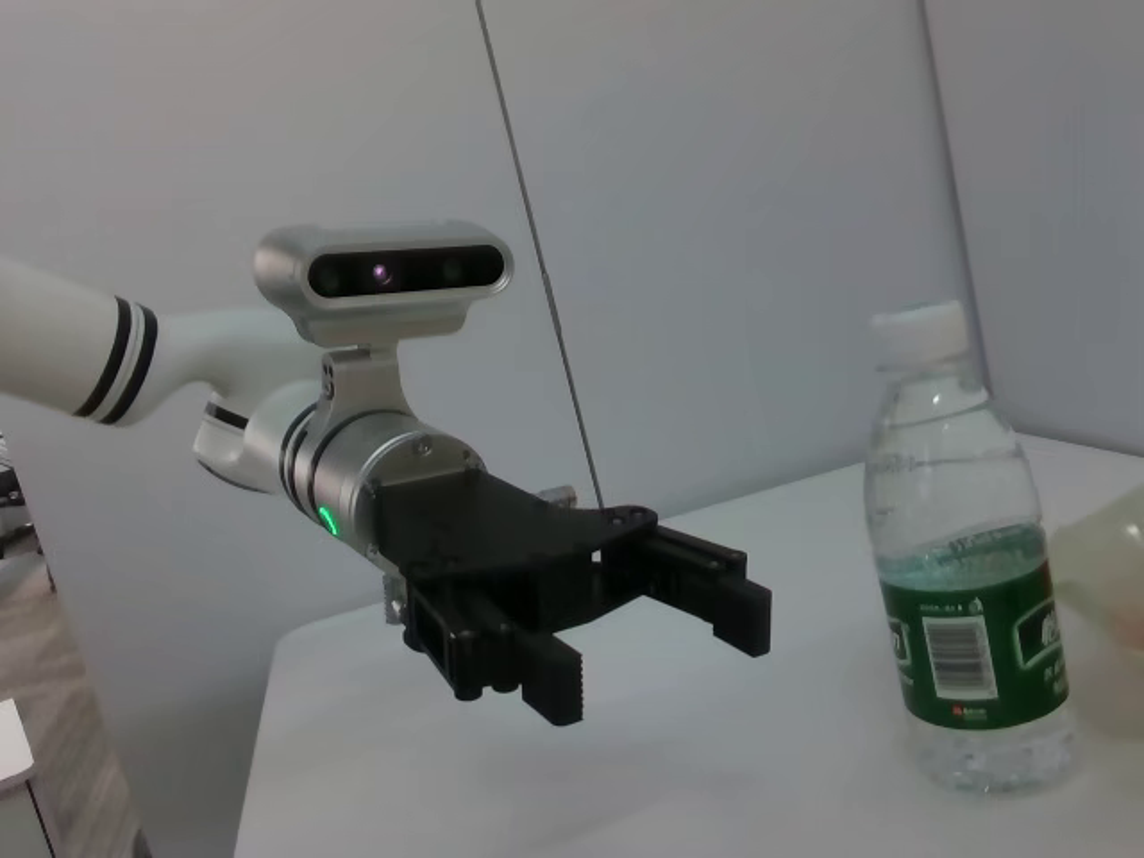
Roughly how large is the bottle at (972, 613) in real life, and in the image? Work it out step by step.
True size ≈ 17.5 cm
Opposite edges: (912, 311), (1008, 791)
Apparent size = √((1008 − 912)² + (791 − 311)²) = 490 px
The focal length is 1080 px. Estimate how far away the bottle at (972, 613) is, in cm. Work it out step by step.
Depth = focal length × true size / apparent size = 1080 × 17.5 / 490 = 38.6 cm
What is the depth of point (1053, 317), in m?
0.805
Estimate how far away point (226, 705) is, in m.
0.826
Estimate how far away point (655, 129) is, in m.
0.836
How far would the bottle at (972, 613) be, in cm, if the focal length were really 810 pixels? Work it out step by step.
Depth = focal length × true size / apparent size = 810 × 17.5 / 490 = 28.9 cm
